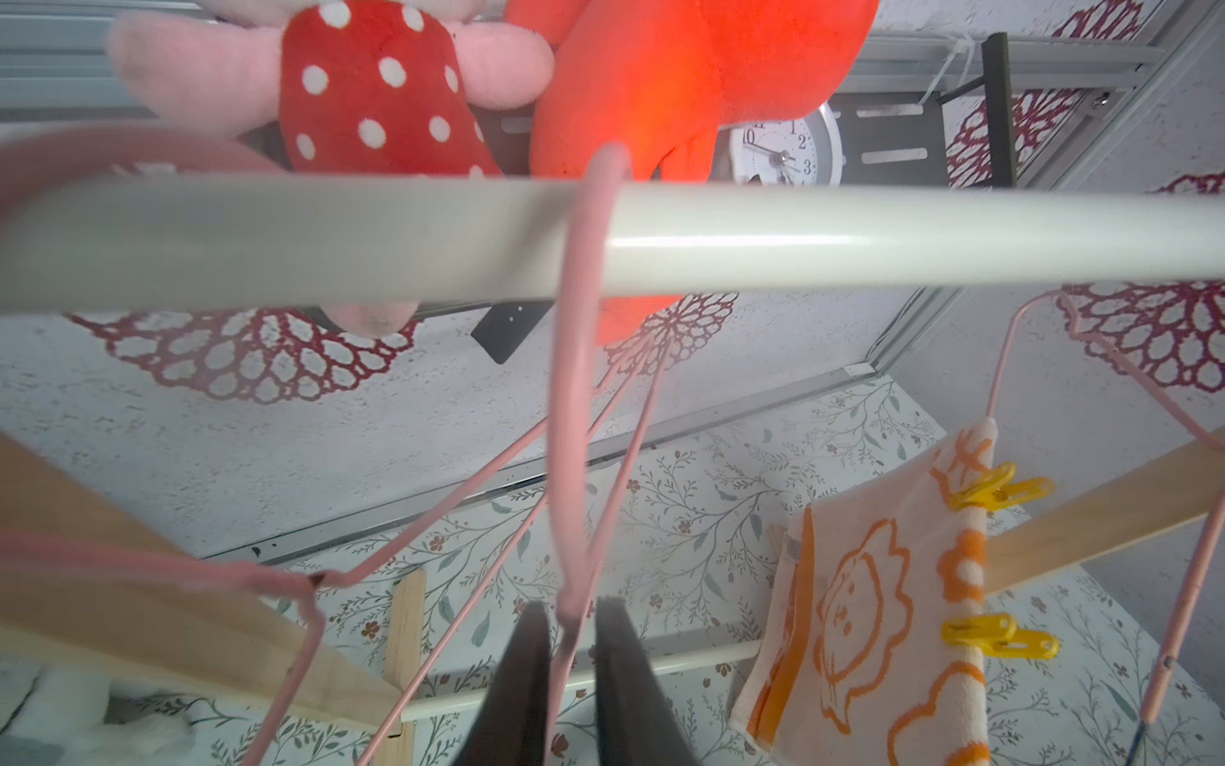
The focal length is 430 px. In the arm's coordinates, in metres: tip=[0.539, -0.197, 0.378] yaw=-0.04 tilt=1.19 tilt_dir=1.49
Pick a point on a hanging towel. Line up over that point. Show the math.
Hanging towel: at (862, 630)
Going straight down, the gripper lands at: (583, 621)
Gap right in the image ≈ 0.244 m
Gap up in the image ≈ 0.058 m (measured in the arm's xy plane; from this camera angle, the point appears below the landing spot)
Image right, in the arm's axes = (cos(yaw), sin(yaw)) = (cos(-0.04), sin(-0.04)) = (0.999, -0.040)
Image up, in the arm's axes = (-sin(yaw), cos(yaw)) = (0.040, 0.999)
Move = gap right × image right + gap up × image up = 0.244 × (0.999, -0.040) + 0.058 × (0.040, 0.999) = (0.246, 0.048) m
Target = tip + move = (0.539, -0.197) + (0.246, 0.048) = (0.785, -0.149) m
Length of the move = √(0.246² + 0.048²) = 0.251 m
Lined up before moving (within 0.02 m)? 0.251 ≥ 0.02, so no
